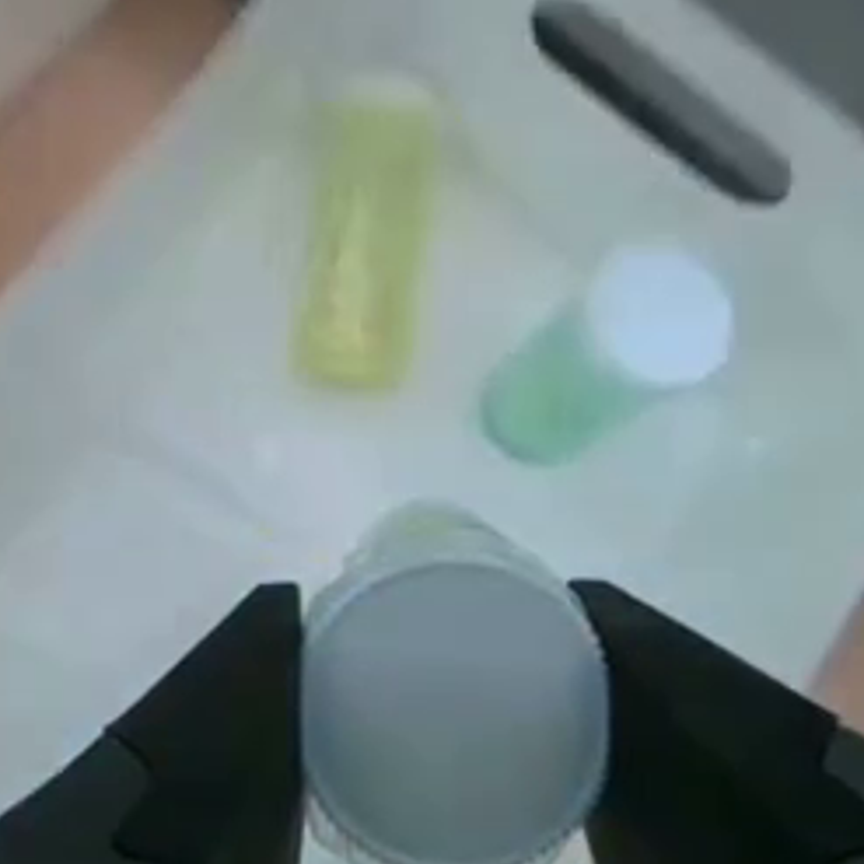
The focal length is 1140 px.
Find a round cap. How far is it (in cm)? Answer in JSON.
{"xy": [456, 673], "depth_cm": 8.9}
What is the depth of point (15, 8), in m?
0.224
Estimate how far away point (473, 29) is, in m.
0.222
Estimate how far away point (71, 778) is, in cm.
6.8
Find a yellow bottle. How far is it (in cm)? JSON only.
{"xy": [355, 323], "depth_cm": 24.1}
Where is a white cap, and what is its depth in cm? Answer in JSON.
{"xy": [659, 306], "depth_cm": 19.5}
